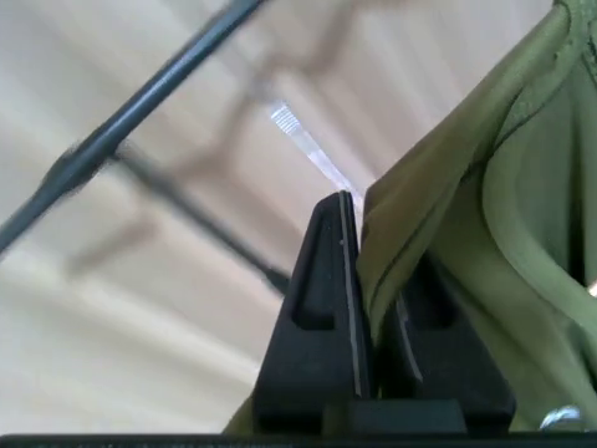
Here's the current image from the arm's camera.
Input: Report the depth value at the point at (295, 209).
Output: 29.8 inches
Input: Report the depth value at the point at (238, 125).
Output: 24.3 inches
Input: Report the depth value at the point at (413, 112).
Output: 28.1 inches
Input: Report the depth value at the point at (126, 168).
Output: 16.9 inches
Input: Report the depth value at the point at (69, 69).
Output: 20.6 inches
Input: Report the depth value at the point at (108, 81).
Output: 21.7 inches
